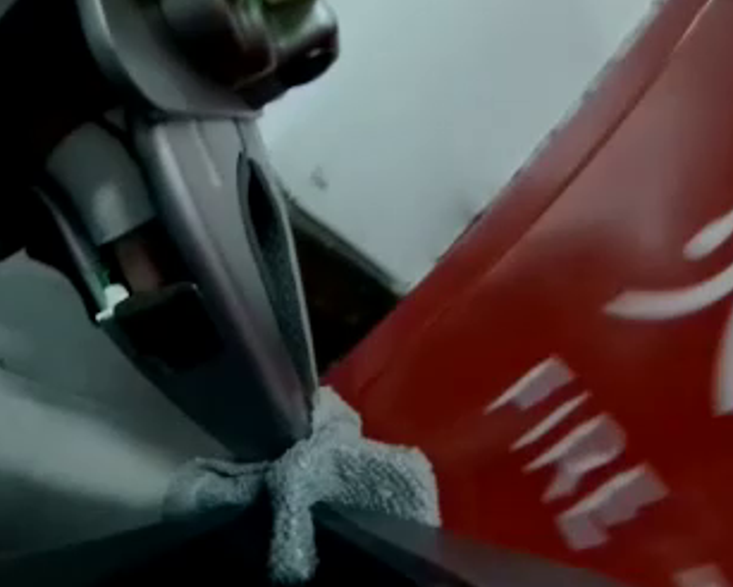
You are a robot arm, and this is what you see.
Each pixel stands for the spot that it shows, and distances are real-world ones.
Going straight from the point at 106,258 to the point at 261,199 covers 6 centimeters.
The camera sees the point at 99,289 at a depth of 7 centimeters.
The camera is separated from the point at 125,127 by 6 centimeters.
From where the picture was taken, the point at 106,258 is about 7 centimeters away.
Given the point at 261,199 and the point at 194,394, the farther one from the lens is the point at 261,199.
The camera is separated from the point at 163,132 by 6 centimeters.
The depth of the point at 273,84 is 11 centimeters.
